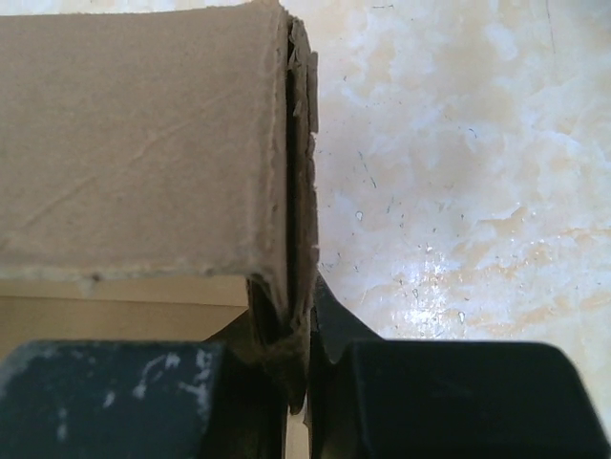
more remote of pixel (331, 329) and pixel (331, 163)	Pixel (331, 163)
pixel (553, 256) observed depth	21 cm
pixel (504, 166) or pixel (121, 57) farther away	Pixel (504, 166)
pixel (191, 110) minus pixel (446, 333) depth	-16 cm
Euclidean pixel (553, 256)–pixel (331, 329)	19 cm
